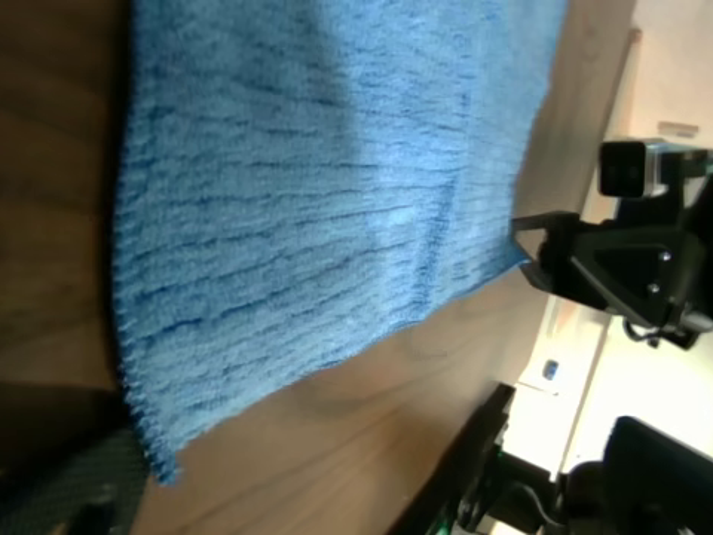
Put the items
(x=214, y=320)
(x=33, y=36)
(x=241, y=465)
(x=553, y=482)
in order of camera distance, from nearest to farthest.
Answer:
(x=33, y=36) → (x=214, y=320) → (x=241, y=465) → (x=553, y=482)

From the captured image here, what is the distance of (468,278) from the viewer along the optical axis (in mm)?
285

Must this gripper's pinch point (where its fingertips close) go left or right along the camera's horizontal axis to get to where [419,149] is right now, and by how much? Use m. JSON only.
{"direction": "right", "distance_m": 0.021}

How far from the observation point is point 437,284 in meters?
0.235

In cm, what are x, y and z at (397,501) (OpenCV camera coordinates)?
(2.8, 16.1, 33.1)

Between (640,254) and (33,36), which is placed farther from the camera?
(640,254)

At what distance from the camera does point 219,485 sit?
13.4 cm

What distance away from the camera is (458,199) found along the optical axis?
0.228 meters

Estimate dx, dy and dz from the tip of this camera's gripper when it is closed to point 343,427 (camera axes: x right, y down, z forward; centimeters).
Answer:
(-0.7, 3.4, 10.9)

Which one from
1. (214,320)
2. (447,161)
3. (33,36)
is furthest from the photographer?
(447,161)

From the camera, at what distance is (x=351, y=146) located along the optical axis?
0.137 meters

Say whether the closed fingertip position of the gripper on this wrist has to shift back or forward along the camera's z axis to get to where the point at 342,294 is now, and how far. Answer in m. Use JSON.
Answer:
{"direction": "forward", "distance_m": 0.061}

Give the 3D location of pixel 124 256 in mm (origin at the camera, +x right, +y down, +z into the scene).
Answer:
(-39, -2, 83)

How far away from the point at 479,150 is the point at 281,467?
16.9cm

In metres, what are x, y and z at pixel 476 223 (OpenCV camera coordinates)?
(0.067, -0.025, 0.268)

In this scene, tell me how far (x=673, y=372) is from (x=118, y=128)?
12.190 feet

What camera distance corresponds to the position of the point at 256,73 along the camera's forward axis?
0.098 metres

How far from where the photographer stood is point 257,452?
147 millimetres

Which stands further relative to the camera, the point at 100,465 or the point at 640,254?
the point at 640,254

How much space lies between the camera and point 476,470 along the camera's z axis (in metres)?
0.440

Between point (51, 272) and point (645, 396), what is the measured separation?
3.736 meters

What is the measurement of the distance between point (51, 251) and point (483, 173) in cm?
22.1

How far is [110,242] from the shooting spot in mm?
83

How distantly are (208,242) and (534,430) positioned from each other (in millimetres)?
3863

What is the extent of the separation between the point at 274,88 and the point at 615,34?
773mm

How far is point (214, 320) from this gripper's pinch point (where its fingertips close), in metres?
0.041
